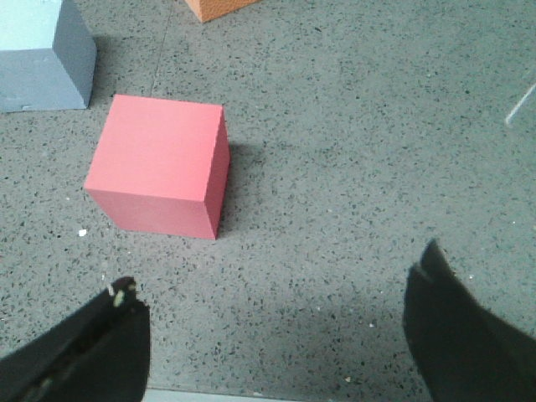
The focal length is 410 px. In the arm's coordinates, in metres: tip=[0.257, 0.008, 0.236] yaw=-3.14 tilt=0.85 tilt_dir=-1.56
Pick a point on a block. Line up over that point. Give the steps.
Block: pixel (157, 179)
Going straight down, the gripper lands at: (279, 359)
Error right in the picture ≈ -0.059 m
Error up in the picture ≈ 0.079 m
Picture right, in the arm's axes = (cos(yaw), sin(yaw)) = (cos(-3.14), sin(-3.14)) = (-1.000, -0.002)
Picture up, in the arm's axes = (-sin(yaw), cos(yaw)) = (0.002, -1.000)
Move = error right × picture right + error up × picture up = -0.059 × (-1.000, -0.002) + 0.079 × (0.002, -1.000) = (0.059, -0.079) m
Target = tip + move = (0.257, 0.008) + (0.059, -0.079) = (0.316, -0.071) m
Distance to move = √(0.059² + (-0.079)²) = 0.099 m
Already lined up (within 0.02 m)? 0.099 ≥ 0.02, so no
